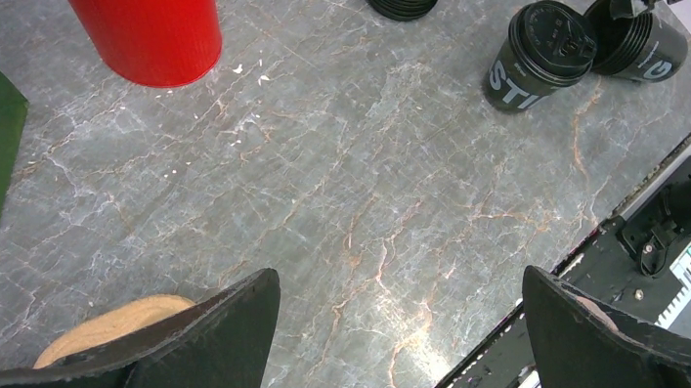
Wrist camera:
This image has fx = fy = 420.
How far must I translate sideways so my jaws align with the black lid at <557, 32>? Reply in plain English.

Centering the tool tip on the black lid at <557, 32> calls for a sideways translation of 15.0 cm to the right.

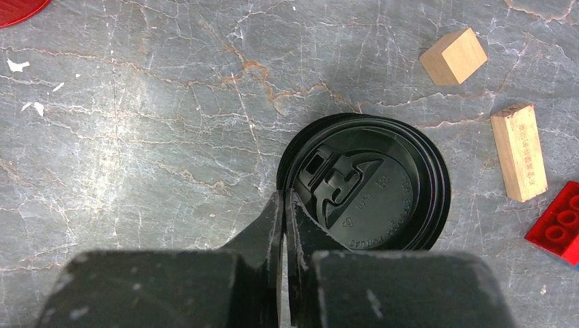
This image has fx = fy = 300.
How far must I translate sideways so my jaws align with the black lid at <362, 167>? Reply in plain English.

Centering the tool tip on the black lid at <362, 167> calls for a sideways translation of 4.2 cm to the right.

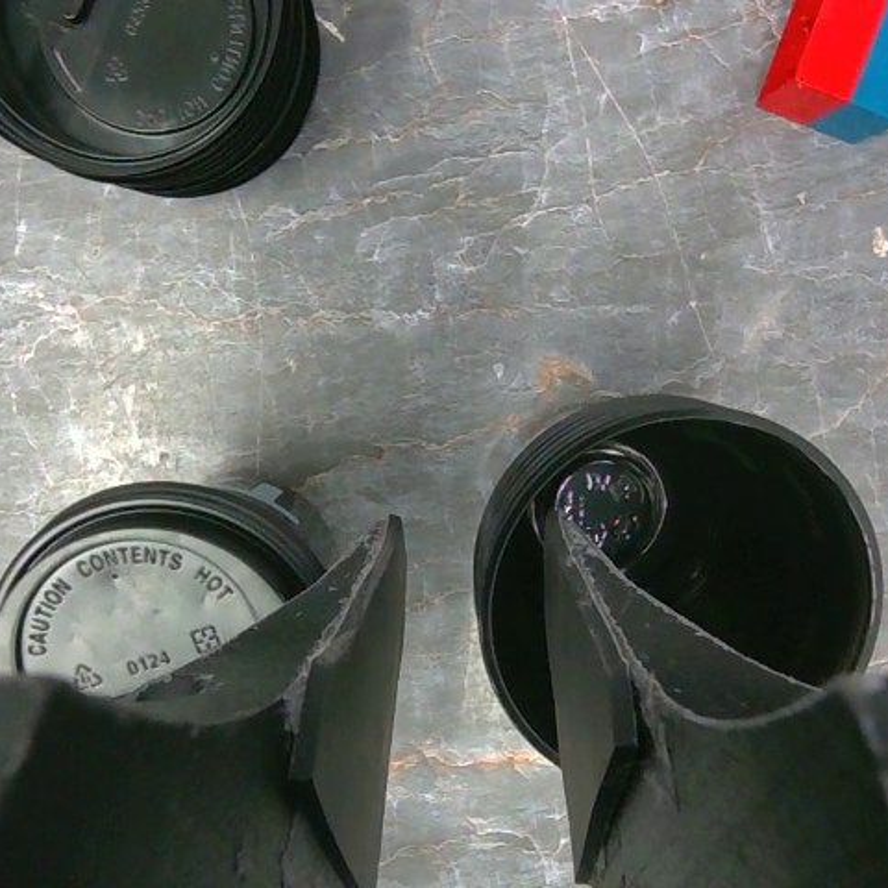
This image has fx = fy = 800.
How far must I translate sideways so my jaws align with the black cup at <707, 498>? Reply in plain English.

Centering the tool tip on the black cup at <707, 498> calls for a sideways translation of 7.3 cm to the right.

